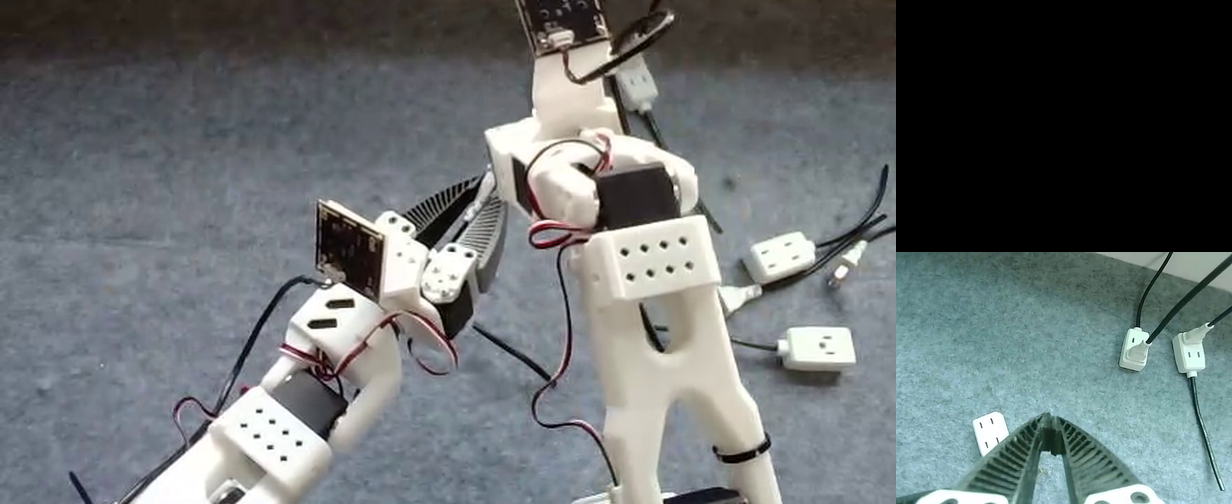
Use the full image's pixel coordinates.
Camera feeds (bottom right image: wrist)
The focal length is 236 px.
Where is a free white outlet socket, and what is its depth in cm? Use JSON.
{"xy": [991, 433], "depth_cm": 23.4}
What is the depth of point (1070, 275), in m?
0.318
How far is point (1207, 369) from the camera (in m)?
0.291
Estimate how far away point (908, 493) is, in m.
0.229
